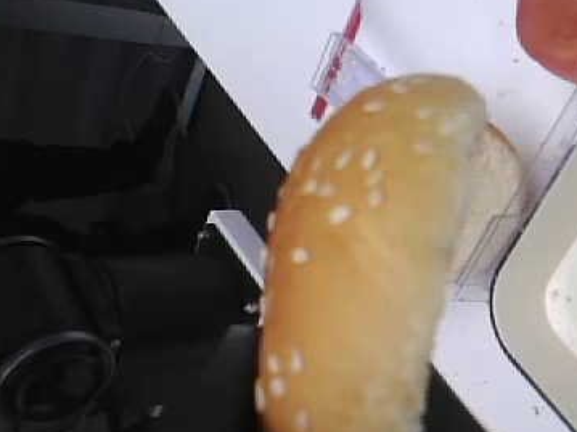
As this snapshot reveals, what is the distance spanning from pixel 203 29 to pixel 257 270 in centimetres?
20.8

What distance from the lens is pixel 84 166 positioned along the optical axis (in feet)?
6.689

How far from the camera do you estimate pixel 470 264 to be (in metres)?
0.340

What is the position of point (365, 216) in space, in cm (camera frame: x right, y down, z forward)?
(0.8, 0.0, 7.7)

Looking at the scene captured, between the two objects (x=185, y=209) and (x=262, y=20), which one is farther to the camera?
(x=185, y=209)

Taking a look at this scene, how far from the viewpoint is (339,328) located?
7.8 centimetres

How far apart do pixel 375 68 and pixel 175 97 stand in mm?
1831

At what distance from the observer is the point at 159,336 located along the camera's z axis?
46.0 centimetres

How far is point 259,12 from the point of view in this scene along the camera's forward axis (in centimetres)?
52.7

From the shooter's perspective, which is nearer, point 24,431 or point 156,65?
point 24,431

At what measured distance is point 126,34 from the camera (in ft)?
6.244

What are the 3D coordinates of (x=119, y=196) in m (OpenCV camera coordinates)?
(-0.451, -0.053, 2.125)

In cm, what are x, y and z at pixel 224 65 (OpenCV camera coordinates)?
(-4.7, -11.0, 56.7)

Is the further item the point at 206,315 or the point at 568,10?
the point at 206,315

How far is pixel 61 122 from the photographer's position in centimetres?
295.9

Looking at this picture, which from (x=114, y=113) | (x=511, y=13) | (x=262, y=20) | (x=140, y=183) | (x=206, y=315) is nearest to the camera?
(x=511, y=13)

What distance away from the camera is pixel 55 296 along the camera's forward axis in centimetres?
43.7

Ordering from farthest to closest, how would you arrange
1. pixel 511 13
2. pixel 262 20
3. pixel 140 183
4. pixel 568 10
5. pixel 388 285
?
pixel 140 183 → pixel 262 20 → pixel 511 13 → pixel 568 10 → pixel 388 285

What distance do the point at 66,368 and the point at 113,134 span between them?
2.219 m

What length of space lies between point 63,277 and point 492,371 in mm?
240

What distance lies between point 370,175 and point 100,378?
387 mm

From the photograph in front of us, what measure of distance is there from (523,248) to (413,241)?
0.850ft

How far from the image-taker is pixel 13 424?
0.426 meters
